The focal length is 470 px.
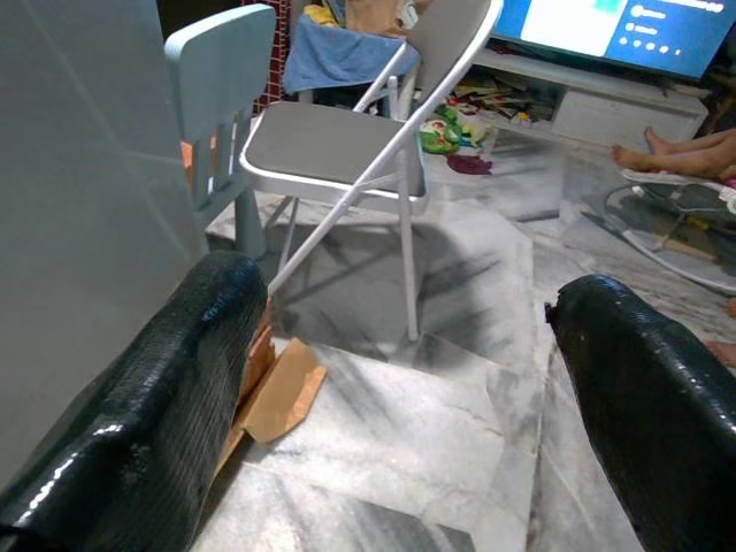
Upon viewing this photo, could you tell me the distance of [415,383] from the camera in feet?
3.30

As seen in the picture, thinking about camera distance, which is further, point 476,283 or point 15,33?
point 476,283

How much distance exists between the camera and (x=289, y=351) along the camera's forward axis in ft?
3.06

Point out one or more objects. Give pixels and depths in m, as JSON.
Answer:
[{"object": "small pale-blue chair", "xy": [225, 69], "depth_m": 0.809}]

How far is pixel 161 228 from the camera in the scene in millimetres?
637

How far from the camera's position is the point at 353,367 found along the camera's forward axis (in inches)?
39.86

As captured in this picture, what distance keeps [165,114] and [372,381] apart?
0.65 m

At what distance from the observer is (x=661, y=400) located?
68 mm

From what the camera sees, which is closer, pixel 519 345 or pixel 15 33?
pixel 15 33

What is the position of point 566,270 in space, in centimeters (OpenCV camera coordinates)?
(59.9, -0.3, 138.4)

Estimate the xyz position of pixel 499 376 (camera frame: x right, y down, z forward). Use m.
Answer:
(0.302, 0.239, 1.052)

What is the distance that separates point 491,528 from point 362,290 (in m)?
0.61

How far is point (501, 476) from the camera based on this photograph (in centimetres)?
87.9

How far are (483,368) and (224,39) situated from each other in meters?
0.85

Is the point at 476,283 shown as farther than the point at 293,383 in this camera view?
Yes

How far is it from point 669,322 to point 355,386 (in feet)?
3.06

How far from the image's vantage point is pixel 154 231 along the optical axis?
619 millimetres

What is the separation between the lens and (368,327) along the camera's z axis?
1.11m
